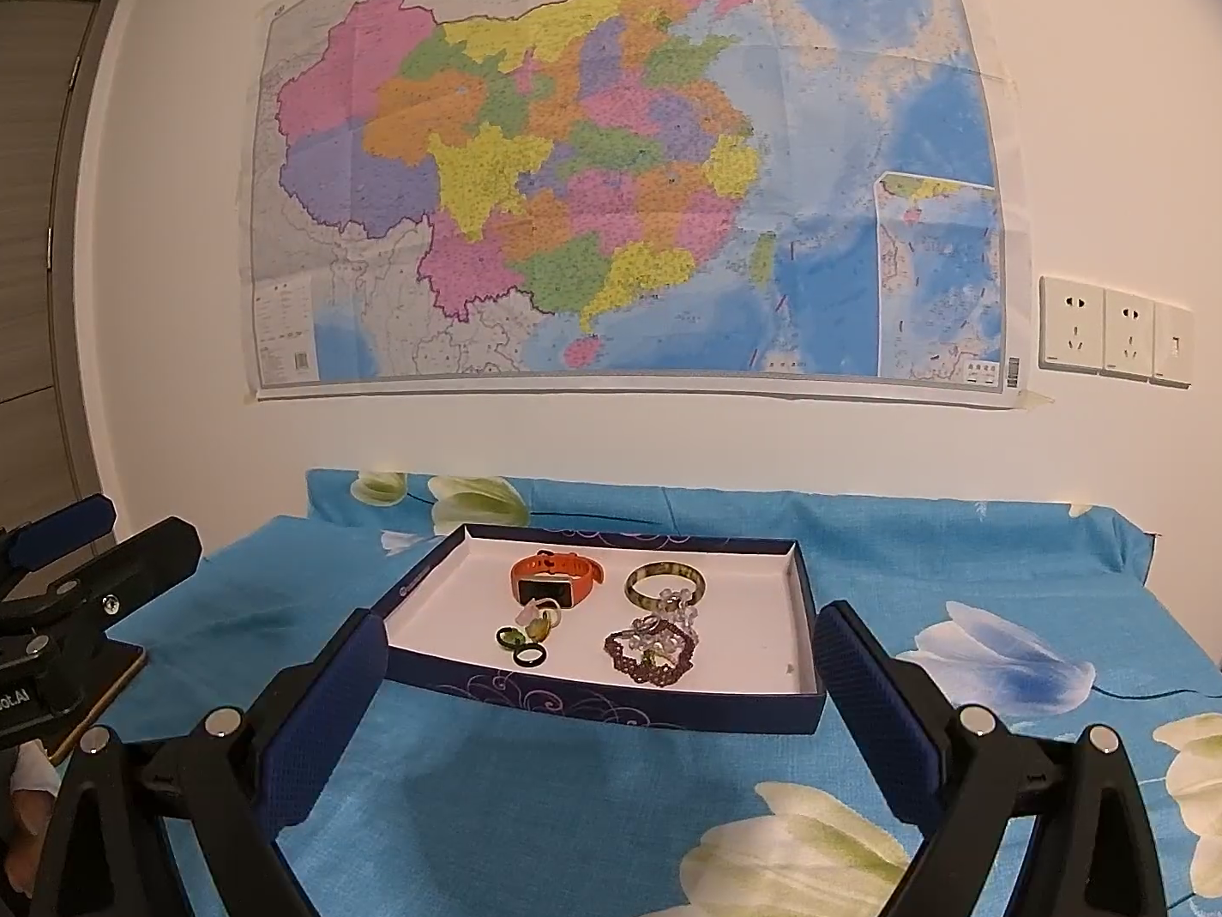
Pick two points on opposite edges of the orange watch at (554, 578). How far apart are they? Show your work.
Actual size ≈ 6.5 cm
Opposite edges: (510, 574), (595, 583)
Size in the image = √((595 - 510)² + (583 - 574)²) = 85 px
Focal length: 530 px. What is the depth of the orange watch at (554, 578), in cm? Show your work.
Distance from the camera = focal length × actual size / size in the image = 530 × 6.5 / 85 = 40.5 cm
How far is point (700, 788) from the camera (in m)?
0.221
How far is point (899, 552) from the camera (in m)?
0.424
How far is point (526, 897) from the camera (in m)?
0.165
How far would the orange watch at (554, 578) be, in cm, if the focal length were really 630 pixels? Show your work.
Distance from the camera = focal length × actual size / size in the image = 630 × 6.5 / 85 = 48.2 cm
